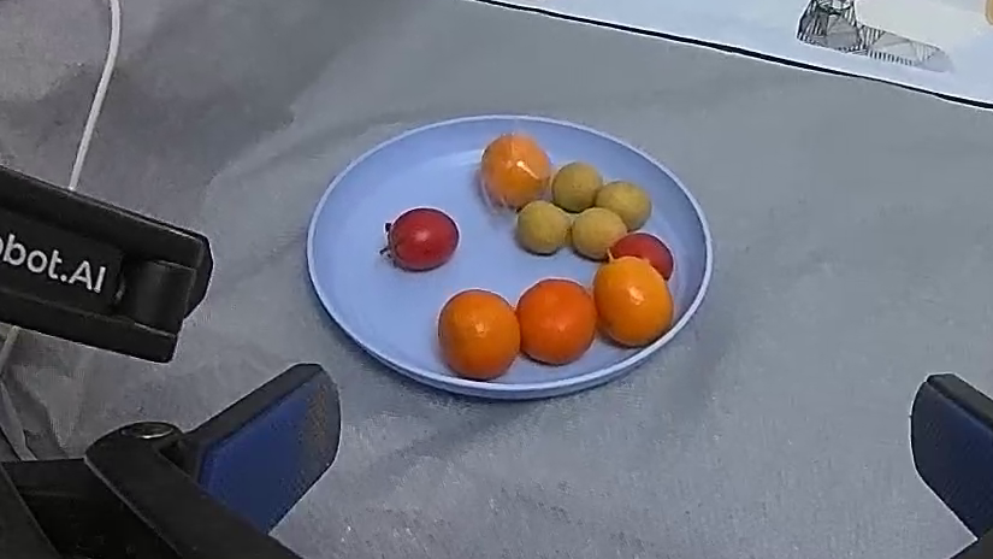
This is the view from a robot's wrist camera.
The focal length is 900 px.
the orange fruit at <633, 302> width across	0.034 m.
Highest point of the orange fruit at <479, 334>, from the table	0.035 m.
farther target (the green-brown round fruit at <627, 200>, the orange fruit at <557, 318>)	The green-brown round fruit.
